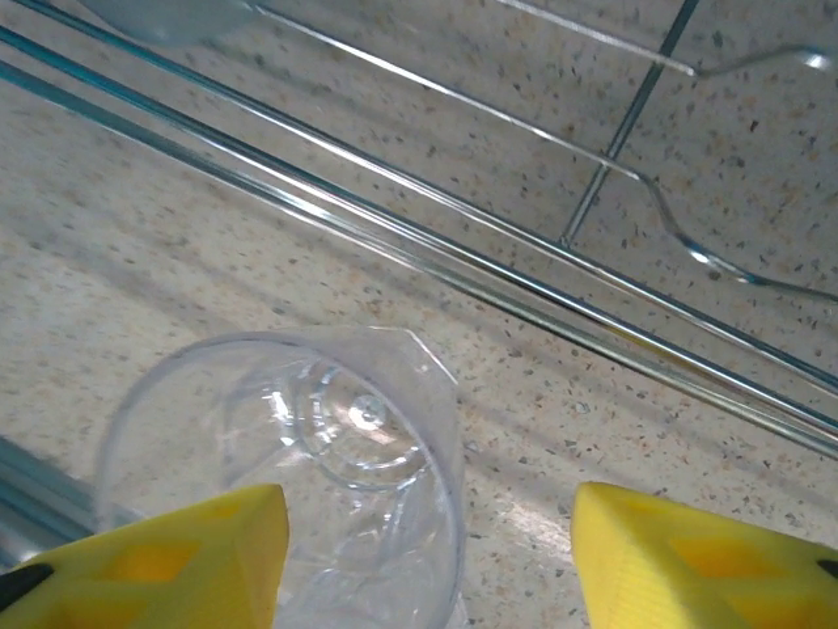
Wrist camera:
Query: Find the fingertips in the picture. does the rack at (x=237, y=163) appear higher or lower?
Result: higher
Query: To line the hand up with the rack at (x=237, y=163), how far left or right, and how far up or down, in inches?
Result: 2.8 inches left, 1.6 inches up
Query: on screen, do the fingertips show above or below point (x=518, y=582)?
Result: above
